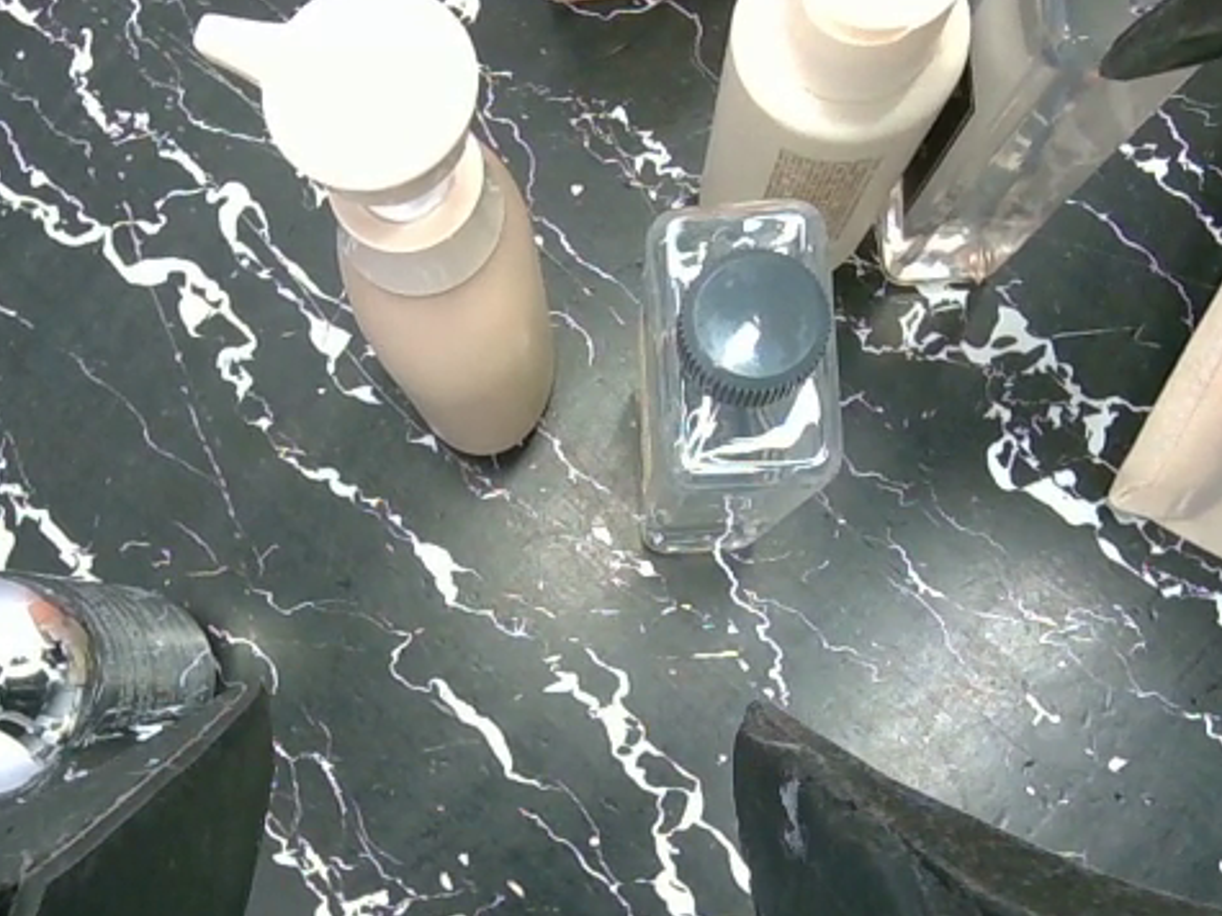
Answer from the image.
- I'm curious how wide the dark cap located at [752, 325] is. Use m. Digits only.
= 0.035
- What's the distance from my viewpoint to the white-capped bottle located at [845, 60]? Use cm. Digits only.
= 27.2
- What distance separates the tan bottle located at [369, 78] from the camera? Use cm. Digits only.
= 21.8
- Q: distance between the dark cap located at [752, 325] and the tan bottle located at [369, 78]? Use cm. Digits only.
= 10.1
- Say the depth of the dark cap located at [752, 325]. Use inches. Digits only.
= 9.2
